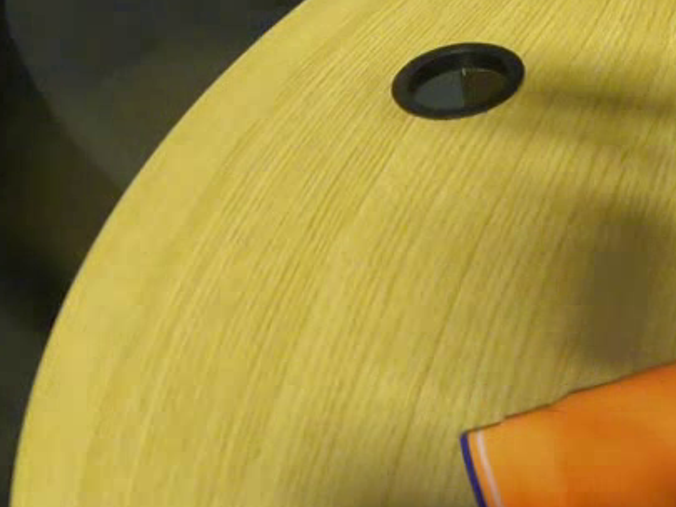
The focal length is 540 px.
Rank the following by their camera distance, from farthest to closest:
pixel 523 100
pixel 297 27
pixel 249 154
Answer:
pixel 297 27 → pixel 249 154 → pixel 523 100

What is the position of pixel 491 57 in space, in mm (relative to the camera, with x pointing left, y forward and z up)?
(-59, 232, 106)

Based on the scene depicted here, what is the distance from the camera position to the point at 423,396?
0.528 feet

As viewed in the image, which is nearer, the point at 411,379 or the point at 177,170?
the point at 411,379

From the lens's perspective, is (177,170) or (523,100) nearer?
(523,100)

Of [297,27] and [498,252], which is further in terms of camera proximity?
[297,27]

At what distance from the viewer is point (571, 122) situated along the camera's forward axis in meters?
0.200

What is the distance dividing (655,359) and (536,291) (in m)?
0.046

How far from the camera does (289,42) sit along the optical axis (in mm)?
310

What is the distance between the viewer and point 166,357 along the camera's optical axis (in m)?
0.214

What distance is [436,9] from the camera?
28.1 cm

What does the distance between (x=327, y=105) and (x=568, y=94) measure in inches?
4.38

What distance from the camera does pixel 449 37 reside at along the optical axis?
259mm

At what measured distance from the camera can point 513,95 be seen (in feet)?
0.716

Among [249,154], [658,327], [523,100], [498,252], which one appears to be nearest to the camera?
[658,327]

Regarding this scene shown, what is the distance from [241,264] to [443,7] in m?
0.194

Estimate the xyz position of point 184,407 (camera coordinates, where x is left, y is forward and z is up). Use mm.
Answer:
(64, 198, -60)

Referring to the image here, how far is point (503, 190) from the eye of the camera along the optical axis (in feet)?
0.627

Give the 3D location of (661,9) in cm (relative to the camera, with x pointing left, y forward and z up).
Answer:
(-14.7, 23.0, 16.5)

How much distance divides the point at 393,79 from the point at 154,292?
5.97 inches

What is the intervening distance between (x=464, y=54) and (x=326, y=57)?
0.082 metres

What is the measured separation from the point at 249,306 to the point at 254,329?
0.037 feet

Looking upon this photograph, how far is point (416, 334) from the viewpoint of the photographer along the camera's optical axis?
0.173m
